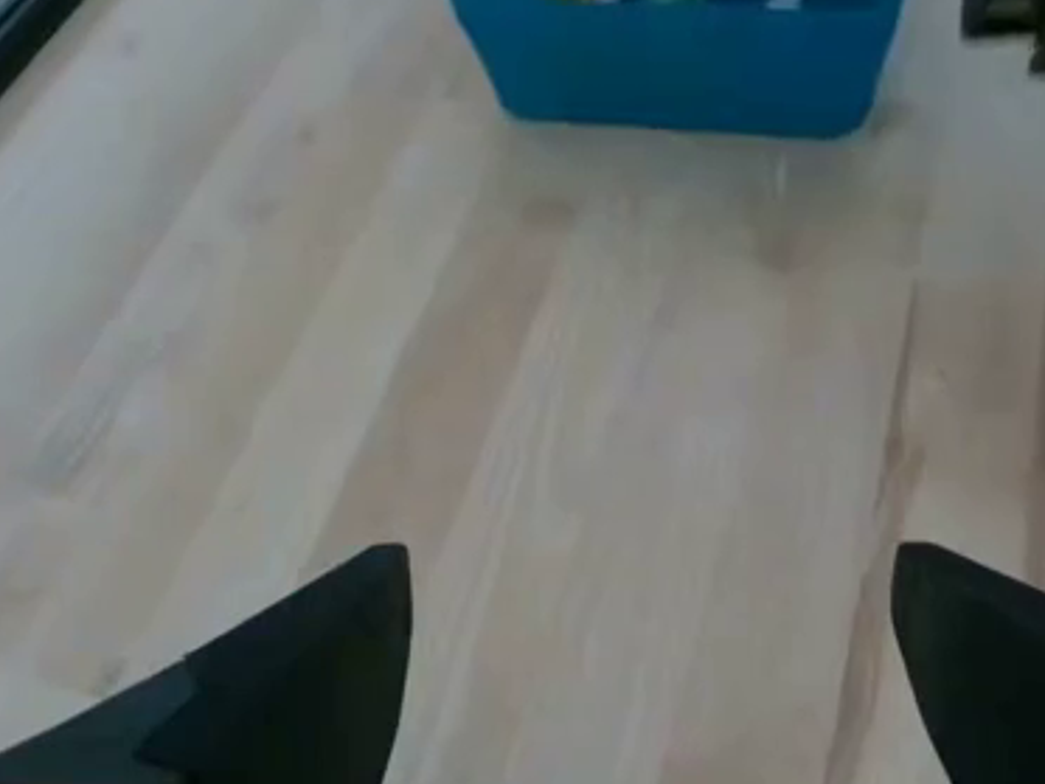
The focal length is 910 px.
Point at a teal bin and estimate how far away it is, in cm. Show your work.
Pixel: (726, 66)
Edges: (464, 26), (894, 26)
Span in the image = 894 - 464 = 430 px
True span ≈ 17.1 cm
Distance = focal length * true span / span in the image = 910 * 17.1 / 430 = 36.2 cm
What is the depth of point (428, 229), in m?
0.396
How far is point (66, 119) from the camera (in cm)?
47.5
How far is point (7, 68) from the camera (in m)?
0.500
